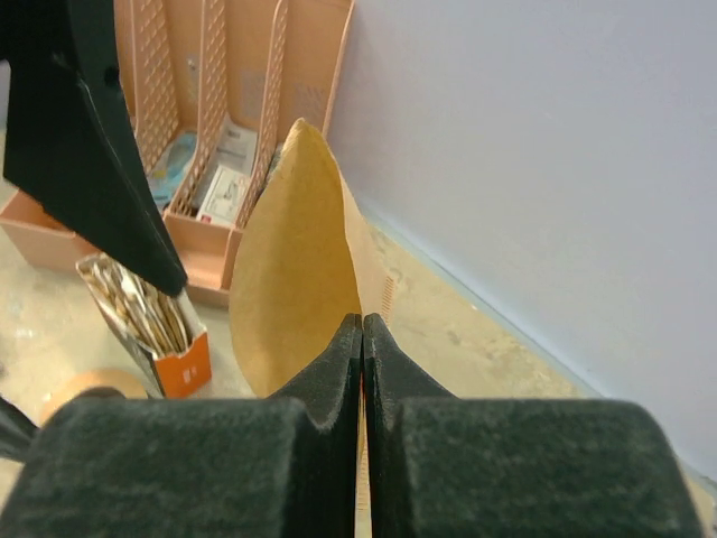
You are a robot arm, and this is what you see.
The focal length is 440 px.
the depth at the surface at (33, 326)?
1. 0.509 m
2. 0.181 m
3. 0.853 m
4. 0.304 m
1.
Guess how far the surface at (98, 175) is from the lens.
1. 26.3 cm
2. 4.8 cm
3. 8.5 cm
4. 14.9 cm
4.
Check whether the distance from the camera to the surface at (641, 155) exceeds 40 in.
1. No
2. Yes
1.
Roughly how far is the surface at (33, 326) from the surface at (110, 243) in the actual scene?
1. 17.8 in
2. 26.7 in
1.
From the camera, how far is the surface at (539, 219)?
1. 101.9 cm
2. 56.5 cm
2.
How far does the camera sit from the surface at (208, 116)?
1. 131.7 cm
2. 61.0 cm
2.
